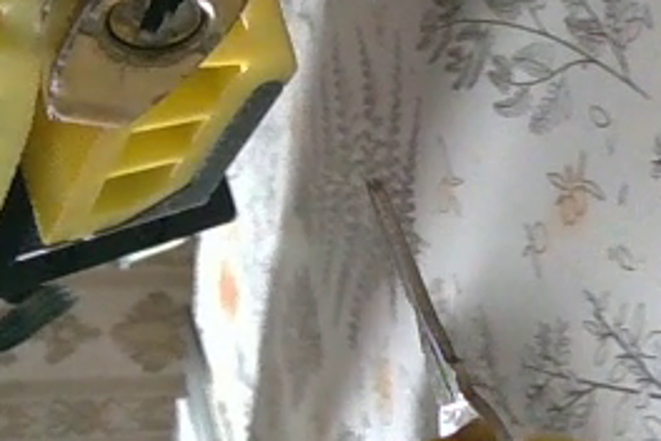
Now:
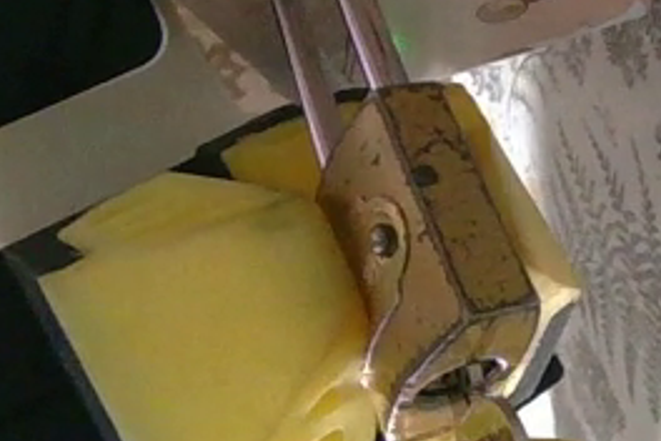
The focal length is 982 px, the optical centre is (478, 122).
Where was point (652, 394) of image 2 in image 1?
[354, 318]
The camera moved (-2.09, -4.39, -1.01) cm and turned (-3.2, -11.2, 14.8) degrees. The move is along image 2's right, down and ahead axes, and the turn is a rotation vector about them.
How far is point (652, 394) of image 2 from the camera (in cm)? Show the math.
Same point in image 1: (354, 318)
Lens distortion: small
With the camera's turn undone = (354, 318) rotated by (3.2, 11.2, -14.8) degrees = (592, 262)
Disparity in y = 262 - 394 = -132 px
Pixels from centre = 262 - 122 = 140 px
Depth = (focal length * move down - pixels from centre * move ahead) / disparity = (982 * (-4.39) - 140 * (-1.01)) / (-132) = (-4310.98 - (-141.4)) / (-132) = -4169.58 / (-132) = 31.6 cm
